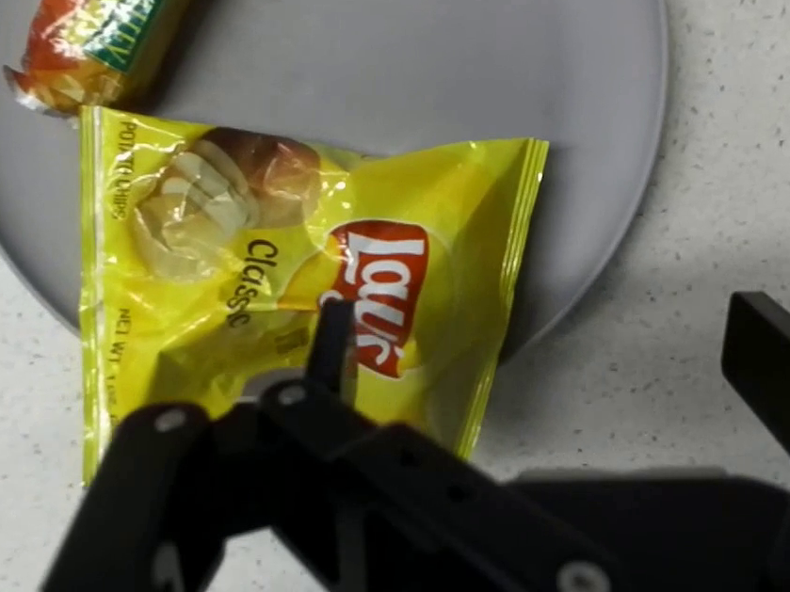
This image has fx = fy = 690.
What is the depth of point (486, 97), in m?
0.260
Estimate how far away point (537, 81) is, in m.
0.258
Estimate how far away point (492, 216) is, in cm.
24.2
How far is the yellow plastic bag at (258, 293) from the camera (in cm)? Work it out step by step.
Real size ≈ 15.1 cm
Endpoints: (83, 293), (512, 295)
Size in the image = √((512 - 83)² + (295 - 293)²) = 429 px
Distance = focal length · real size / size in the image = 690 · 15.1 / 429 = 24.3 cm
